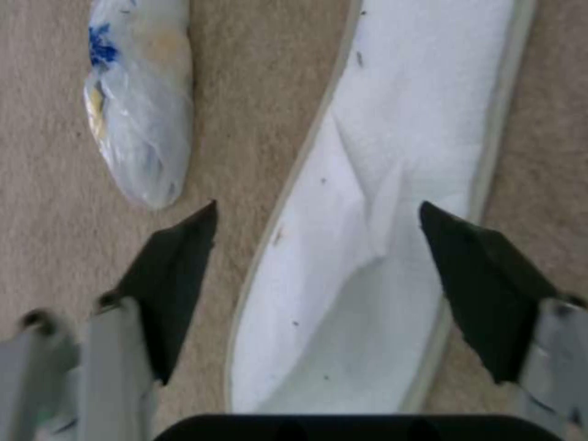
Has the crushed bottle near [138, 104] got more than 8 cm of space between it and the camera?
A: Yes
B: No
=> A
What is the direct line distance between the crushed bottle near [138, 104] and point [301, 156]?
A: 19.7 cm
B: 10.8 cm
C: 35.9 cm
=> B
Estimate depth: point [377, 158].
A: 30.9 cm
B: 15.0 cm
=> B
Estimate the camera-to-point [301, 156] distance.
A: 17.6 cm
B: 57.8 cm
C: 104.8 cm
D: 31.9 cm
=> A
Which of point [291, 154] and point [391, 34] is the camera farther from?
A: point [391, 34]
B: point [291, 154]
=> B
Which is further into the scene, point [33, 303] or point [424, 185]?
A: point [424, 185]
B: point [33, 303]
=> B
